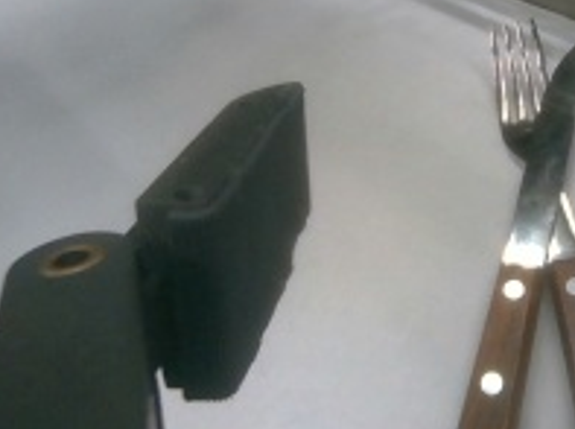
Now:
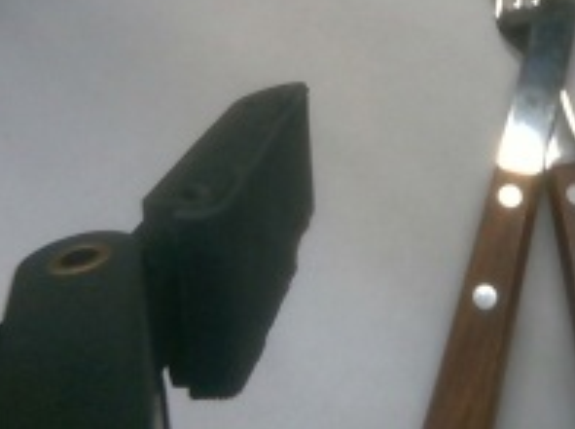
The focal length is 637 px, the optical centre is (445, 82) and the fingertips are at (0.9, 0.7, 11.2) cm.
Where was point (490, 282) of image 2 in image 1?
[496, 370]
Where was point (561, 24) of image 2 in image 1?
[558, 133]
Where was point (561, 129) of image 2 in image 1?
[561, 228]
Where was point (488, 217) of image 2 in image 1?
[495, 310]
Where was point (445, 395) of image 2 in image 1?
out of view
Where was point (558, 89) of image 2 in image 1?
[558, 191]
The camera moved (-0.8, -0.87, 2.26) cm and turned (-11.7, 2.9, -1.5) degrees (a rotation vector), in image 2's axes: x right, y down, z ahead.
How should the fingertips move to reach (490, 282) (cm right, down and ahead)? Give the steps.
In image 1: (496, 370)
Lens distortion: small
With the camera's turn undone = (496, 370) rotated by (11.7, -2.9, 1.5) degrees = (456, 225)
Disparity in y = 225 − 282 = -57 px
Pixels from centre = 225 − 82 = 143 px
Depth = (focal length × move down − pixels from centre × move ahead) / disparity = (637 × (-0.87) − 143 × 2.26) / (-57) = (-554.19 − 323.18) / (-57) = -877.37 / (-57) = 15.4 cm
Right of the camera = (x − centre x) × depth / focal length = (490 − 445) × 15.4 / 637 = 1.1 cm
Down from the camera = (y − centre y) × depth / focal length = (282 − 82) × 15.4 / 637 = 4.8 cm
From the fingertips = (right, down, depth) − fingertips = (1.1, 4.8, 15.4) − (0.9, 0.7, 11.2) = (0.2, 4.1, 4.2) cm
Between the fingers? no
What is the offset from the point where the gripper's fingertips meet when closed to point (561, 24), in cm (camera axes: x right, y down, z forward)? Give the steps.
In image 1: (558, 133)
Lens distortion: small
With the camera's turn undone = (558, 133) rotated by (11.7, -2.9, 1.5) degrees = (526, 5)
Disparity in x = 526 − 561 = -35 px
Pixels from centre = 526 − 445 = 81 px
Depth = (focal length × move right − pixels from centre × move ahead) / disparity = (637 × (-0.8) − 81 × 2.26) / (-35) = (-509.6 − 183.06) / (-35) = -692.66 / (-35) = 19.8 cm
Right of the camera = (x − centre x) × depth / focal length = (561 − 445) × 19.8 / 637 = 3.6 cm
Down from the camera = (y − centre y) × depth / focal length = (24 − 82) × 19.8 / 637 = -1.8 cm
From the fingertips = (right, down, depth) − fingertips = (3.6, -1.8, 19.8) − (0.9, 0.7, 11.2) = (2.7, -2.5, 8.6) cm
Between the fingers? no
